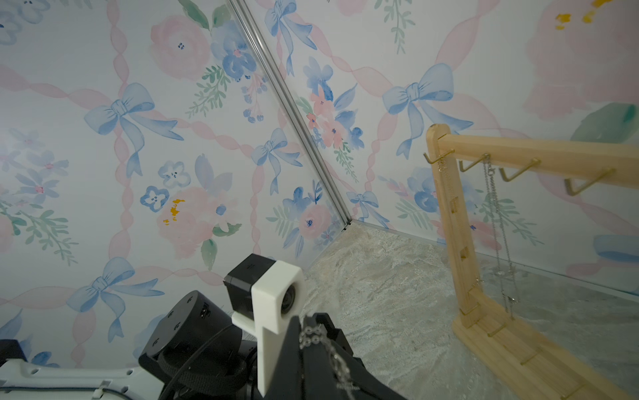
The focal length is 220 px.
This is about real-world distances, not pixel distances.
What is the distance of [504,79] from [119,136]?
2.462 ft

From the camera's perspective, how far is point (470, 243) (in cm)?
34.2

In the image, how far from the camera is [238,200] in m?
0.70

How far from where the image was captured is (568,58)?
10.78 inches

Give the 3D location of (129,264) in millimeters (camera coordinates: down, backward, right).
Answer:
(151, -564, -442)

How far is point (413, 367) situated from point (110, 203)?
0.73 meters

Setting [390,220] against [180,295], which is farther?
[390,220]

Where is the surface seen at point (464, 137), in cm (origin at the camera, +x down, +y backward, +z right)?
(-6.4, -24.5, 17.5)

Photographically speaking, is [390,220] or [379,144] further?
[390,220]

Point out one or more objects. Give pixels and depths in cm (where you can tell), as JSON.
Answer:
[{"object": "silver necklace", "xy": [313, 337]}, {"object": "gold hook", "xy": [479, 162]}, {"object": "post", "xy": [453, 225], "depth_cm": 32.1}]

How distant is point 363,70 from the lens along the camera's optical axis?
486mm

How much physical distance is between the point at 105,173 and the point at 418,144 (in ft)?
2.34

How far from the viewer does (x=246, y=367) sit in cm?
19.8

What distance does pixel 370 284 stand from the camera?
0.60m

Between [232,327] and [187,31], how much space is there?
2.239 feet

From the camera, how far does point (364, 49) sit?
0.46 m

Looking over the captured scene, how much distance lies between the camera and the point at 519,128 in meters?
0.35

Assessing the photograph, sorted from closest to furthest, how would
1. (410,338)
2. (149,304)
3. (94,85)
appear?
(410,338)
(94,85)
(149,304)
